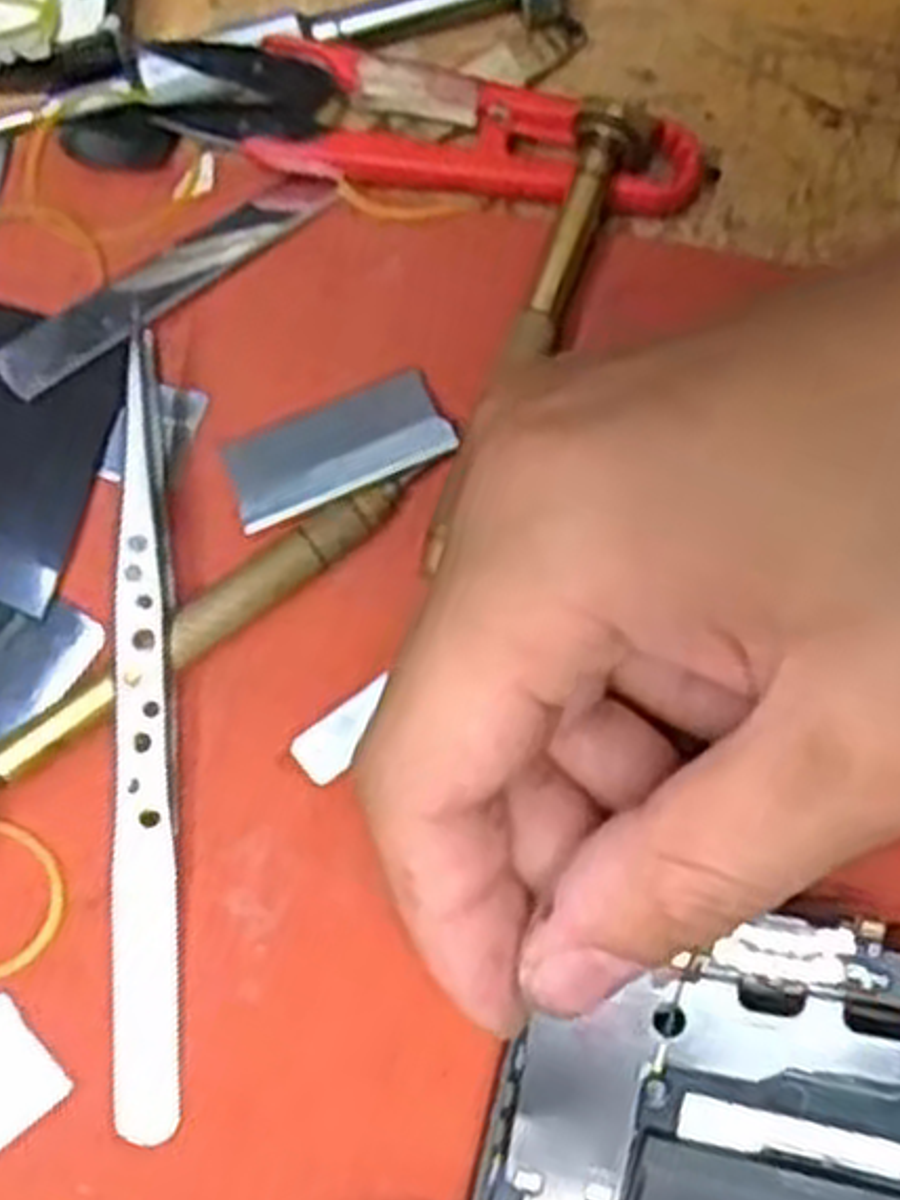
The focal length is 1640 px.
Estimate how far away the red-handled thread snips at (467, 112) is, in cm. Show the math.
Edges: (163, 59), (697, 141)
True span ≈ 10.0 cm
Span in pixels = sqrt((697 - 163)^2 + (141 - 59)^2) = 540 px
Depth = focal length * true span / span in pixels = 1640 * 10.0 / 540 = 30.4 cm
